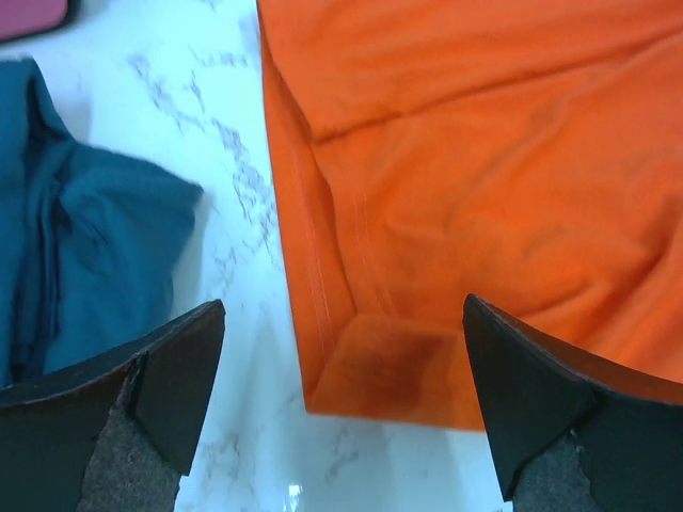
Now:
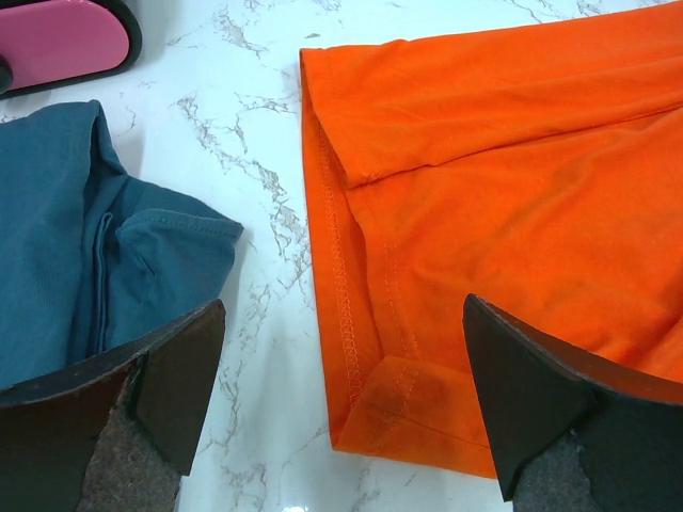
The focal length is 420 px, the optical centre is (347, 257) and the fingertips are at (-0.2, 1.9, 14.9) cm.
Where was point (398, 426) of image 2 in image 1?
[374, 385]
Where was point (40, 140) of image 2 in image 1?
out of view
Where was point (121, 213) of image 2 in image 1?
[68, 181]
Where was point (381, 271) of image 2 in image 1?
[351, 227]
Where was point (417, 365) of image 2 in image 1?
[392, 322]
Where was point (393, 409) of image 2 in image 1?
[368, 368]
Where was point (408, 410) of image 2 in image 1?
[383, 368]
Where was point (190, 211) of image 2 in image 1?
[144, 176]
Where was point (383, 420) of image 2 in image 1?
[358, 381]
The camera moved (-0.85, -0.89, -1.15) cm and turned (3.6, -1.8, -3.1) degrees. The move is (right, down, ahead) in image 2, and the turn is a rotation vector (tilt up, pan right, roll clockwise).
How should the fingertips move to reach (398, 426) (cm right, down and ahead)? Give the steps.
Same point in image 1: (374, 385)
Lens distortion: small
With the camera's turn undone = (374, 385) rotated by (-3.6, 1.8, 3.1) degrees = (380, 416)
Shift in x = 380 − 398 = -18 px
Pixels from centre = 380 − 347 = 33 px
Depth = (focal length × move right − pixels from centre × move ahead) / shift = (420 × (-0.85) − 33 × (-1.15)) / (-18) = (-357 − (-37.95)) / (-18) = -319.05 / (-18) = 17.7 cm
Right of the camera = (x − centre x) × depth / focal length = (398 − 347) × 17.7 / 420 = 2.1 cm
Down from the camera = (y − centre y) × depth / focal length = (426 − 257) × 17.7 / 420 = 7.1 cm
Offset = (right, down, depth) − fingertips = (2.1, 7.1, 17.7) − (-0.2, 1.9, 14.9) = (2.3, 5.2, 2.8) cm
Between the fingers? no
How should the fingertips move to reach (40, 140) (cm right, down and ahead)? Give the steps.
Same point in image 1: out of view, so can't triangulate
Depth by eye ≈ 22.6 cm
Right of the camera ≈ -16.8 cm
Down from the camera ≈ -6.4 cm
Offset = (right, down, depth) − fingertips = (-16.8, -6.4, 22.6) − (-0.2, 1.9, 14.9) = (-16.6, -8.3, 7.7) cm
Between the fingers? no
